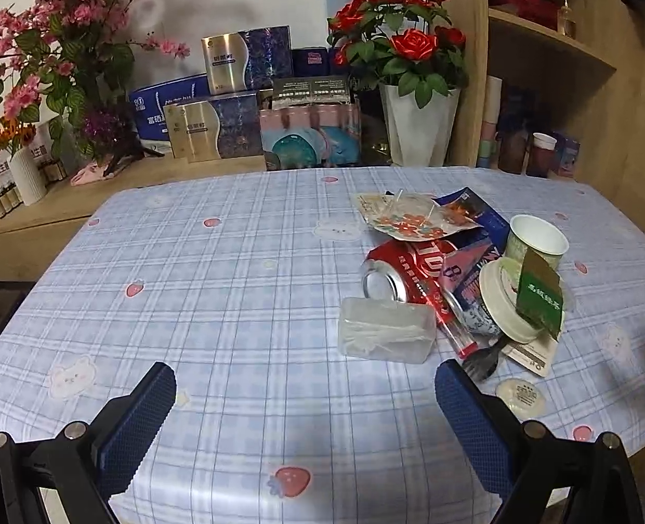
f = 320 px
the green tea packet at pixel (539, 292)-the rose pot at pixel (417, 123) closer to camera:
The green tea packet.
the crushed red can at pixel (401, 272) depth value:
28.9 centimetres.
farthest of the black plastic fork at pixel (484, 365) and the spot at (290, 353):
The spot at (290, 353).
